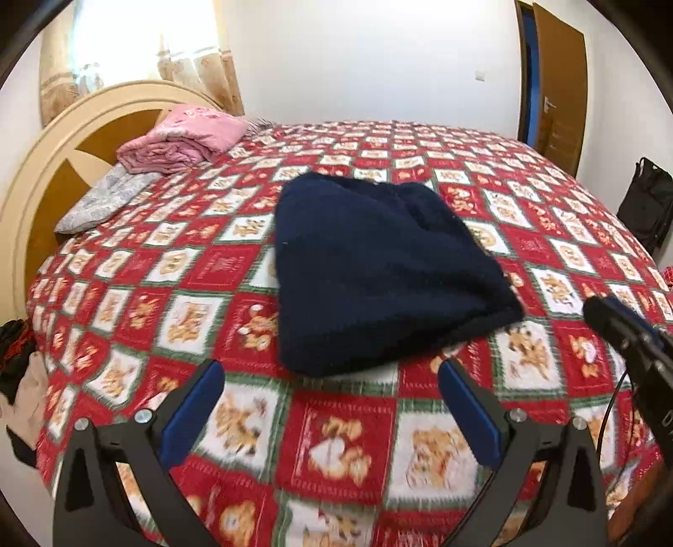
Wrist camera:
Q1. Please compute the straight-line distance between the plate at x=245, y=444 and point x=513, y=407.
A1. no plate visible

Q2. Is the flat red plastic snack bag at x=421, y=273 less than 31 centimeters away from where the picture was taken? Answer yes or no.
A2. not visible

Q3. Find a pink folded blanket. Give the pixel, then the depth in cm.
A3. x=181, y=141, 77.8 centimeters

